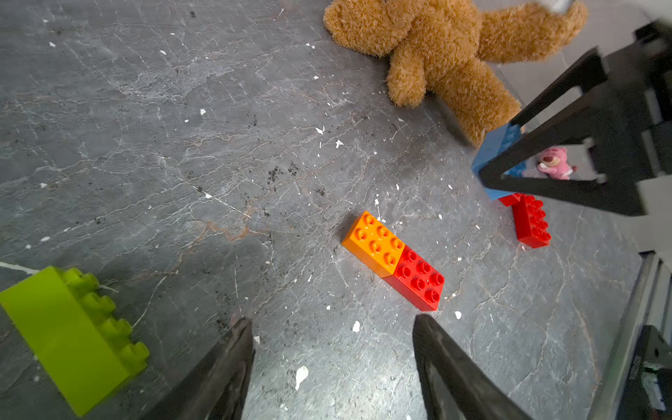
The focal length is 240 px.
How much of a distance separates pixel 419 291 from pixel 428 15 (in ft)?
1.038

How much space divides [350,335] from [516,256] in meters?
0.251

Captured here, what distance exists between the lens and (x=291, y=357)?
16.6 centimetres

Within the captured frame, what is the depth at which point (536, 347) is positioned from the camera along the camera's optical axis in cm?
25.4

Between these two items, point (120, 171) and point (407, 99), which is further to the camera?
point (407, 99)

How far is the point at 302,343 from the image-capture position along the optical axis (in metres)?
0.172

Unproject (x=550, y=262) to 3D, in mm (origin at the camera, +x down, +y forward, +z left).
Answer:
(81, 323, -295)

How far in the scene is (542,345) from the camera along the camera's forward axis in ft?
0.847

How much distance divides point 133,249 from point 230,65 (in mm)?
189

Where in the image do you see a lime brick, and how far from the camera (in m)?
(72, 334), 0.111 m

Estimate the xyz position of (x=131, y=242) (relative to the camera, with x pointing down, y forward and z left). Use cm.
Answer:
(2.7, 15.8, 13.7)

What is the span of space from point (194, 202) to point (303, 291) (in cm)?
10.7

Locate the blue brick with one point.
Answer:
(492, 152)

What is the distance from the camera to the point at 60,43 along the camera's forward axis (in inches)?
7.51

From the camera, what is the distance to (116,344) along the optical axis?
12.1 cm

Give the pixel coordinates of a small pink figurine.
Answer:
(553, 163)

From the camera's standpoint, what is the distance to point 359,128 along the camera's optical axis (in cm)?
28.5

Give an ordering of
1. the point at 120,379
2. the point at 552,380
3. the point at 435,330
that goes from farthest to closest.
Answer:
the point at 552,380 > the point at 120,379 > the point at 435,330

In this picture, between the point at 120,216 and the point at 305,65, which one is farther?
the point at 305,65

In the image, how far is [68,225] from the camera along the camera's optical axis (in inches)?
5.85
